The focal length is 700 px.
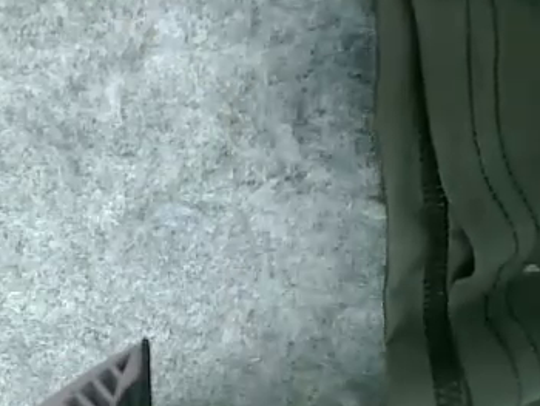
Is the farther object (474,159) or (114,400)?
(474,159)

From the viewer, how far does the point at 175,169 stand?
0.17 meters

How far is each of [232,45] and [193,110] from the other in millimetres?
17

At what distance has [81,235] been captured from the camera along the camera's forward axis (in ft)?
0.58

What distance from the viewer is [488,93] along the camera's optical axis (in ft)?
0.54

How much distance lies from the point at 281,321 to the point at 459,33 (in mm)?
88

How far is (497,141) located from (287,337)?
0.08 m

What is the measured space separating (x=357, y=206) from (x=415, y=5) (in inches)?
2.04

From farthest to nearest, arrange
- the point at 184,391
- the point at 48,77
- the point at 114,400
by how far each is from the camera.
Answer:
the point at 184,391, the point at 48,77, the point at 114,400

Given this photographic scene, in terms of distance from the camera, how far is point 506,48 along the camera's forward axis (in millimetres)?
165

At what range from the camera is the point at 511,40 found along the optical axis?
0.17 m

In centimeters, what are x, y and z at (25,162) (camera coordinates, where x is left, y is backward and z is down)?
(6.0, -16.8, -1.0)

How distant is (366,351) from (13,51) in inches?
4.98

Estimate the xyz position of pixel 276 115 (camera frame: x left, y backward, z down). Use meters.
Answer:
(-0.002, -0.172, -0.021)

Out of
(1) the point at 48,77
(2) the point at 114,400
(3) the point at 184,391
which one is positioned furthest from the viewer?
(3) the point at 184,391

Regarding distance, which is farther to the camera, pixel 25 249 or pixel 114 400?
pixel 25 249

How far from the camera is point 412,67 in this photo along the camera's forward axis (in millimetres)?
164

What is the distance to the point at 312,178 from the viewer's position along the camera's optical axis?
0.590 feet

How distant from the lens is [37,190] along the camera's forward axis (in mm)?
171

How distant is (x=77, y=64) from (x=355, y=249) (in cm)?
8.6

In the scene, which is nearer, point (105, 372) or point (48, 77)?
point (105, 372)

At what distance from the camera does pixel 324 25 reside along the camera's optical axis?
6.55 inches

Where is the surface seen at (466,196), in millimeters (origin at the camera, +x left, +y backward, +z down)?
(-47, -175, -1)
